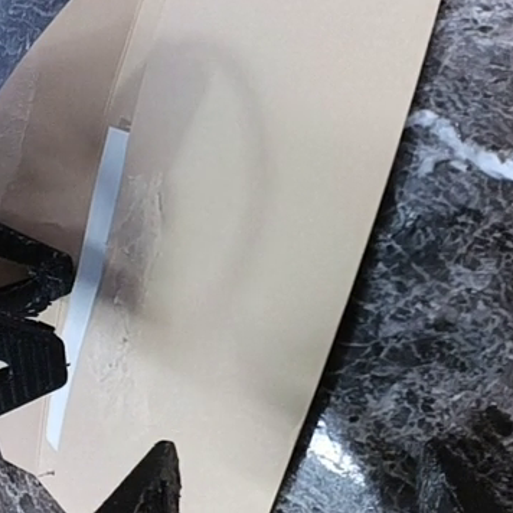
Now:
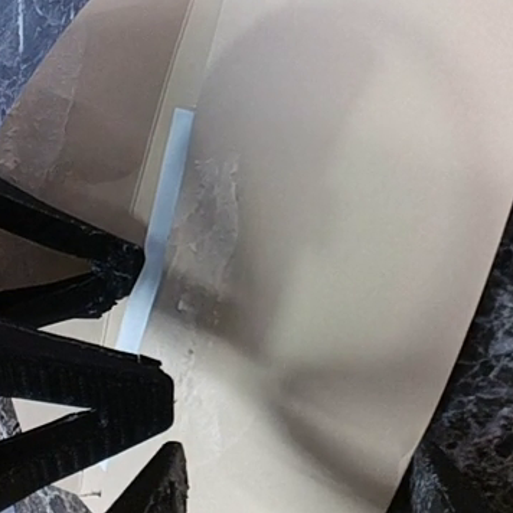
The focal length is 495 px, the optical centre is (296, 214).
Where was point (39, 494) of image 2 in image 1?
[8, 494]
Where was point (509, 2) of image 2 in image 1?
[390, 29]
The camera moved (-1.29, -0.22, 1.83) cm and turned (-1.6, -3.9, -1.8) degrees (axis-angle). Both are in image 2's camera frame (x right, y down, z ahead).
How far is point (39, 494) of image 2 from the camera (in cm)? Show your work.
In image 1: (8, 494)
Lens distortion: too large to triangulate
Estimated depth ≈ 19.2 cm
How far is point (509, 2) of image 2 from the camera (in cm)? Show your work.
In image 1: (390, 29)
Lens distortion: too large to triangulate
Estimated depth ≈ 9.0 cm
